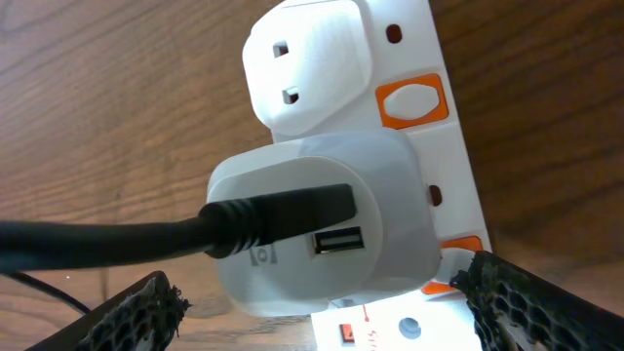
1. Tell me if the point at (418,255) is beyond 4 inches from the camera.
No
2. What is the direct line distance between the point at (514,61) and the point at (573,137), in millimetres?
32 millimetres
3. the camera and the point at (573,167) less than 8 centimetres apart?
No
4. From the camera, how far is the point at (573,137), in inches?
4 inches
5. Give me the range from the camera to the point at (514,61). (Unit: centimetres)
11 centimetres
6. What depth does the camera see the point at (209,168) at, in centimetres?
17 centimetres
